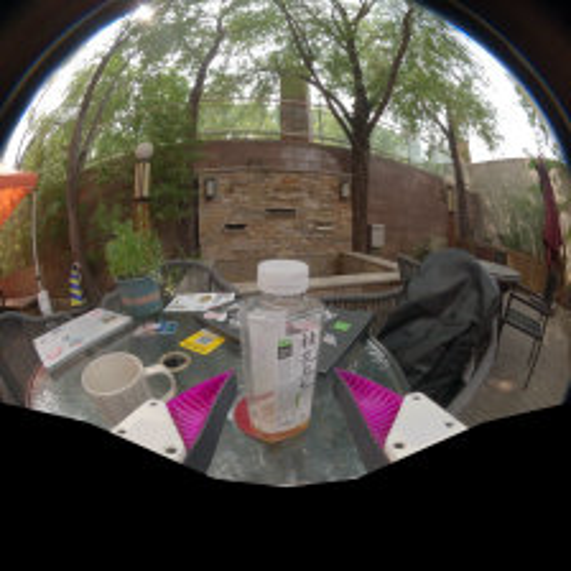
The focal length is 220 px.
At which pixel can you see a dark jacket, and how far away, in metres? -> column 439, row 319, 0.43 m
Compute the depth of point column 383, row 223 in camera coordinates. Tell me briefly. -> Approximately 3.92 m.
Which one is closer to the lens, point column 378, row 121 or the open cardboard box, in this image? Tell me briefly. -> This image doesn't seem to have an open cardboard box in it.
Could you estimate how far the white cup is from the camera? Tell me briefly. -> It's about 0.20 m away.
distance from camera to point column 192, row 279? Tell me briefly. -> Roughly 1.18 m from the viewpoint.
